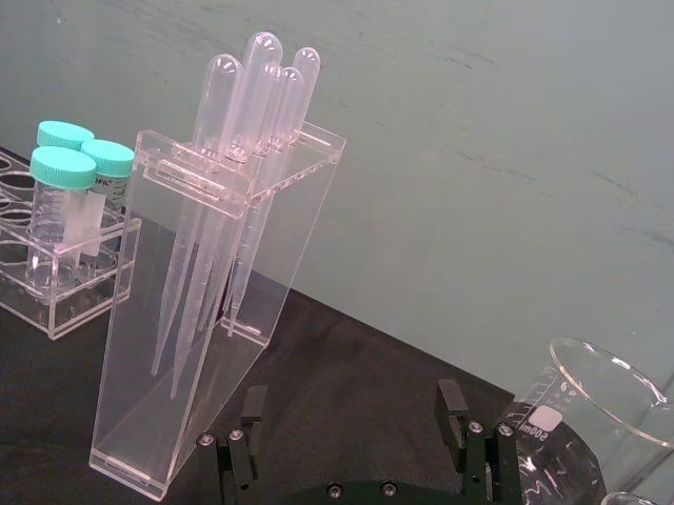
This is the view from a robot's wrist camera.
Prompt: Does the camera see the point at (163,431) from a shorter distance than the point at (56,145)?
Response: yes

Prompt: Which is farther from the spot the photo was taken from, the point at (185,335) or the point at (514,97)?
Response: point at (514,97)

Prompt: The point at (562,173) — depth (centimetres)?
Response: 66.1

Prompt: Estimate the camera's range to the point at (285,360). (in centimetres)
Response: 35.2

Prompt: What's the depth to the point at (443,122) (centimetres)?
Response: 68.3

